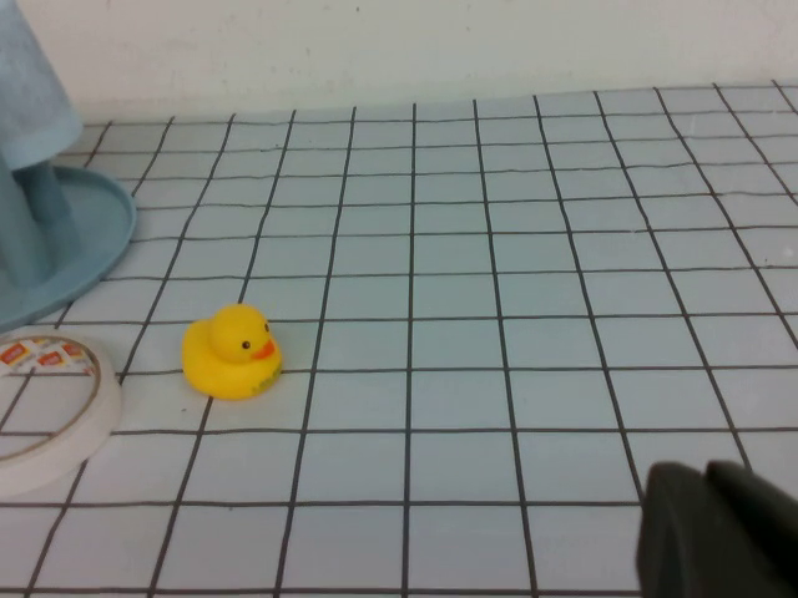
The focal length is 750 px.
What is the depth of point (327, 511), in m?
0.270
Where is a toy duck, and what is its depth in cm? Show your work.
Pixel: (231, 351)
Opposite edges: (184, 375), (270, 337)
Size in the image = √((270 − 184)² + (375 − 337)²) = 94 px
Actual size ≈ 3.9 cm
Distance = focal length × actual size ÷ size in the image = 750 × 3.9 ÷ 94 = 31.1 cm
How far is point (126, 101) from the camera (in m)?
0.498
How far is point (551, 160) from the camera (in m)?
0.450
